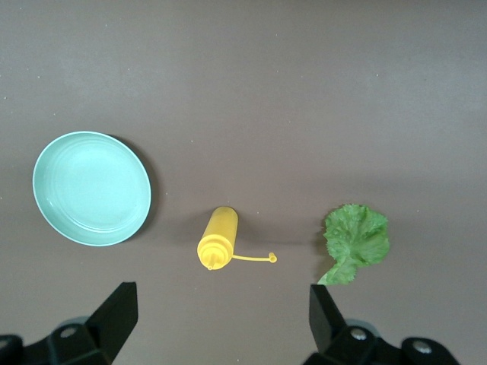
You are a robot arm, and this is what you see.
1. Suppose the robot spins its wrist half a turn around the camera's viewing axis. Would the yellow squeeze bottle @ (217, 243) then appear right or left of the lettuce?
right
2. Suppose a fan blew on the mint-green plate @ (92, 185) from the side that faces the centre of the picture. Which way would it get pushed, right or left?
left
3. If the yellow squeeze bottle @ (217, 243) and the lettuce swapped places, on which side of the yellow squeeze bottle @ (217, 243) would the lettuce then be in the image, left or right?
left
